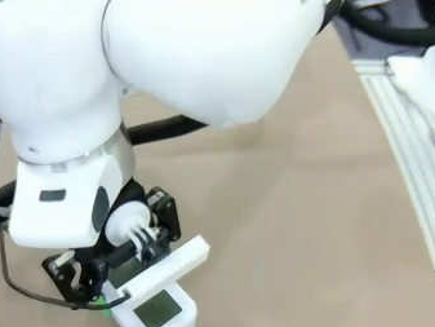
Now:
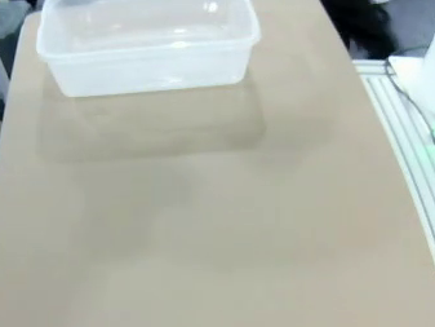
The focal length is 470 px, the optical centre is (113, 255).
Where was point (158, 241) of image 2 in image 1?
hidden
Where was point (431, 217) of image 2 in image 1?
[431, 218]
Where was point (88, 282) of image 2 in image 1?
hidden
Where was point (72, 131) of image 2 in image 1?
hidden
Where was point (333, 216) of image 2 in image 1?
[333, 217]
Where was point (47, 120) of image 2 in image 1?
hidden
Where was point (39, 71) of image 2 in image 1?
hidden
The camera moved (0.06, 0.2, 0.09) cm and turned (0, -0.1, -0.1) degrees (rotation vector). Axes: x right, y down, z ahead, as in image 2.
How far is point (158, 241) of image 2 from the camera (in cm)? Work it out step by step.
Match in image 1: hidden, so can't triangulate
Depth ≈ 58.3 cm
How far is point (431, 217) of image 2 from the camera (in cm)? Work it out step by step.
Match in image 1: (431, 218)
Lens distortion: too large to triangulate
Depth ≈ 68.7 cm
